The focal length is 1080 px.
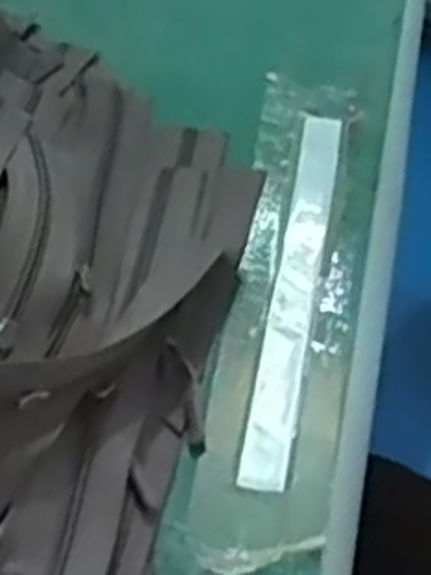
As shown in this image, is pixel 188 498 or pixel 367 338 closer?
pixel 188 498

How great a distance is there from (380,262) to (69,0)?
0.865 feet

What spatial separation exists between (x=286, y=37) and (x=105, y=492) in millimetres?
305

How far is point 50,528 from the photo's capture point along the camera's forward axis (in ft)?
1.38

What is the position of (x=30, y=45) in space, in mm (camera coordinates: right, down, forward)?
(-102, -134, 585)

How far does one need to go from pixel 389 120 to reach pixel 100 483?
25.6 cm

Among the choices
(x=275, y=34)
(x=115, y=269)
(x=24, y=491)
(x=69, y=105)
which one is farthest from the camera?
(x=275, y=34)

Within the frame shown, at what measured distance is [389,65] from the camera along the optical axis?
602mm

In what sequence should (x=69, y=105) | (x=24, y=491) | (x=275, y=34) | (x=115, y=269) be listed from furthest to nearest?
(x=275, y=34), (x=69, y=105), (x=115, y=269), (x=24, y=491)

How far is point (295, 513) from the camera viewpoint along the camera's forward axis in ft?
1.45

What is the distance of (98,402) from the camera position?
449 mm

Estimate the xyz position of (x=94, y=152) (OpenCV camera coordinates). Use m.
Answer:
(-0.059, -0.066, 0.527)

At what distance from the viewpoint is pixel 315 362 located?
1.578 feet

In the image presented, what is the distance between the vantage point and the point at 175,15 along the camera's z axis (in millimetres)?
632

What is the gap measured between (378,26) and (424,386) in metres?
0.68

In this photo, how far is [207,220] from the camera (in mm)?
533

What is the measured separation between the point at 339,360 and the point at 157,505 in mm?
105

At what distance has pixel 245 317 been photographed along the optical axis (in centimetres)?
49.9

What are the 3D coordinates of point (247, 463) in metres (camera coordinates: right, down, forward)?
(0.013, 0.071, 0.456)

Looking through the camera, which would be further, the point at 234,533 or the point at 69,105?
the point at 69,105

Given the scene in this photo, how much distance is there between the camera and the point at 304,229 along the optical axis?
527mm

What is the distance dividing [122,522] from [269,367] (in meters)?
0.10
